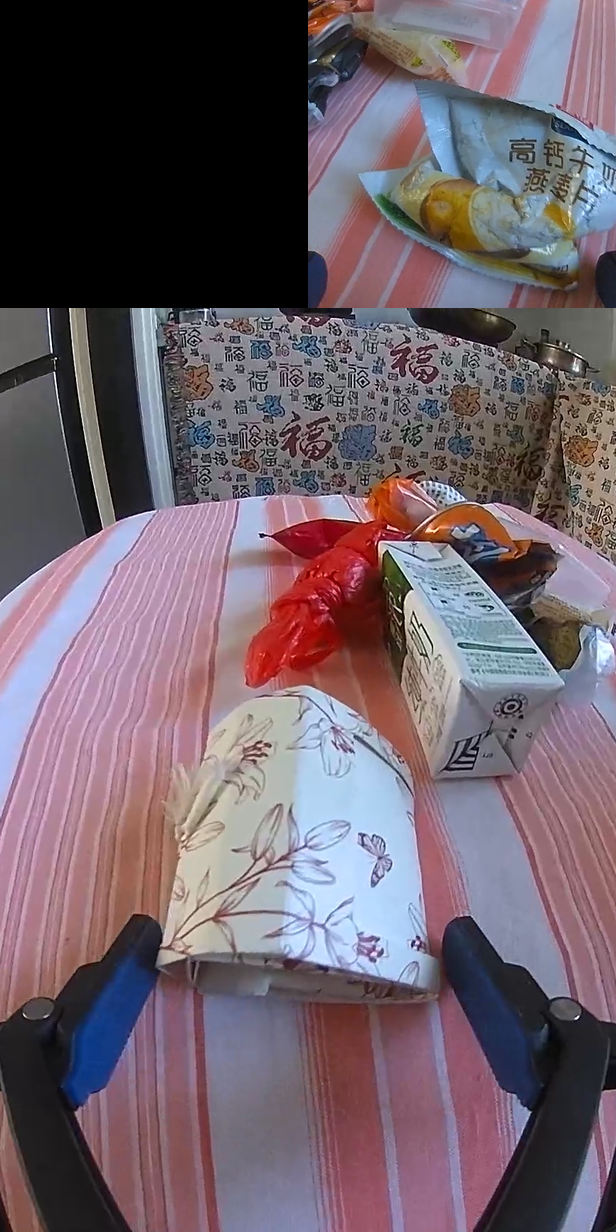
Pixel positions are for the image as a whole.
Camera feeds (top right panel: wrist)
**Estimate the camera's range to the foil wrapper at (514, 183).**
4.0 in.

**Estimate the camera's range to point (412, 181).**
4.4 in.

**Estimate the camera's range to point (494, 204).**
3.9 in.

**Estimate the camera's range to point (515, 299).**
4.1 in.

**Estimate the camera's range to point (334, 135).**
6.8 in.

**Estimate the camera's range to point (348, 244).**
5.1 in.

